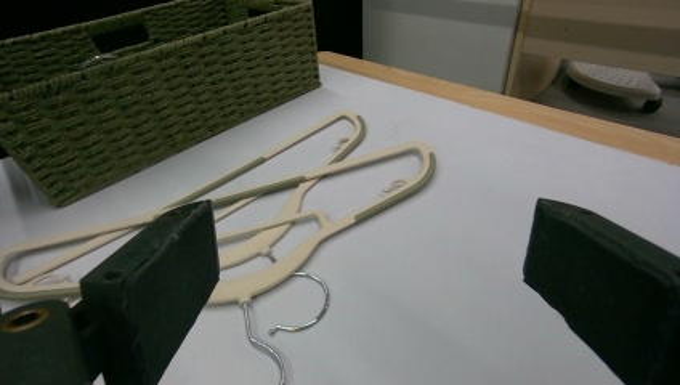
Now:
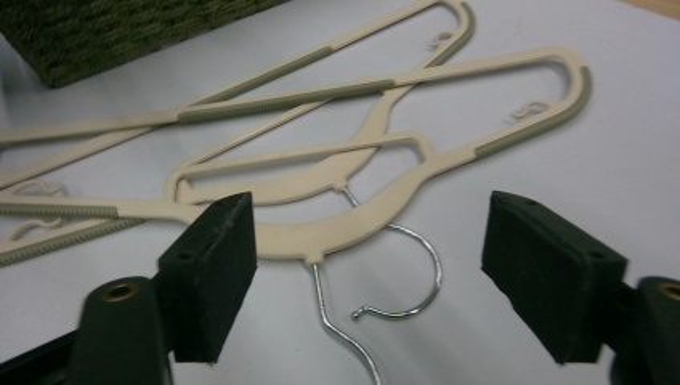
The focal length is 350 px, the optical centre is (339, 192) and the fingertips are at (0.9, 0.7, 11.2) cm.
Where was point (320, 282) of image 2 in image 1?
[248, 314]
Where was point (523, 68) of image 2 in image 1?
[396, 157]
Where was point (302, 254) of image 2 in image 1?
[236, 297]
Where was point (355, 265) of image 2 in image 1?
[273, 302]
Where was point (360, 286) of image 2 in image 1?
[275, 314]
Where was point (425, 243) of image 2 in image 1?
[319, 280]
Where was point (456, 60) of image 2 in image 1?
[351, 156]
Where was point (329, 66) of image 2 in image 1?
[262, 171]
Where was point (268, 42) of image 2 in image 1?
[220, 157]
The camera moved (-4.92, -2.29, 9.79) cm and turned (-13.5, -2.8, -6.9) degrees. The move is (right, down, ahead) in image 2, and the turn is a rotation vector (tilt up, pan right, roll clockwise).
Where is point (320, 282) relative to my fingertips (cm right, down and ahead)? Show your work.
Match in image 1: (248, 314)
Lens distortion: small
With the camera's turn undone = (248, 314) rotated by (13.5, 2.8, 6.9) degrees = (262, 216)
Parallax in y = 216 - 282 = -66 px
Pixels from centre = 216 - 192 = 24 px
Depth = (focal length * move down - pixels from centre * move ahead) / parallax = (350 * (-2.29) - 24 * 9.79) / (-66) = (-801.5 - 234.96) / (-66) = -1036.46 / (-66) = 15.7 cm
Right of the camera = (x - centre x) * depth / focal length = (320 - 339) * 15.7 / 350 = -0.9 cm
Down from the camera = (y - centre y) * depth / focal length = (282 - 192) * 15.7 / 350 = 4.0 cm
From the fingertips = (right, down, depth) - fingertips = (-0.9, 4.0, 15.7) - (0.9, 0.7, 11.2) = (-1.8, 3.3, 4.5) cm
Is that point where the fingertips would close? no
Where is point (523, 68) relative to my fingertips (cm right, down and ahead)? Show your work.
Match in image 1: (396, 157)
Lens distortion: small
With the camera's turn undone = (396, 157) rotated by (13.5, 2.8, 6.9) degrees = (426, 78)
Parallax in x = 426 - 523 = -97 px
Pixels from centre = 426 - 339 = 87 px
Depth = (focal length * move right - pixels from centre * move ahead) / parallax = (350 * (-4.92) - 87 * 9.79) / (-97) = (-1722 - 851.73) / (-97) = -2573.73 / (-97) = 26.5 cm
Right of the camera ~ 14.1 cm
Down from the camera ~ -9.5 cm
From the fingertips = (right, down, depth) - fingertips = (14.1, -9.5, 26.5) - (0.9, 0.7, 11.2) = (13.2, -10.2, 15.3) cm
Is that point where the fingertips would close? no
